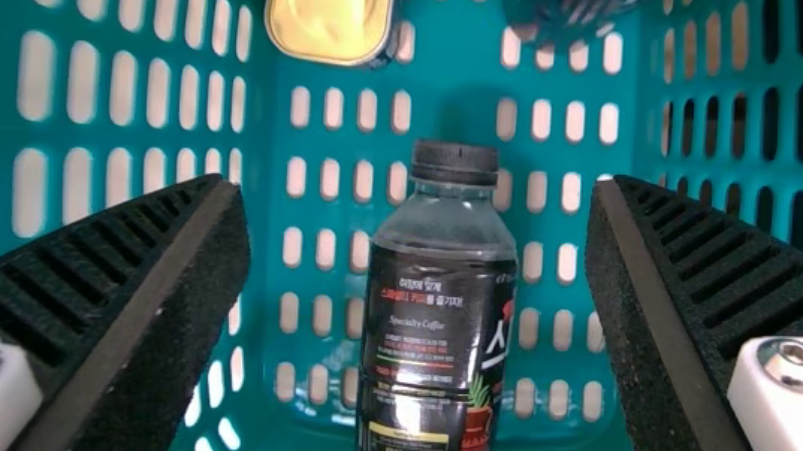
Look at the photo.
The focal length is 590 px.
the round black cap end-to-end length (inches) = 1.5
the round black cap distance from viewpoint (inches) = 10.0
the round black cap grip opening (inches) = 0.7
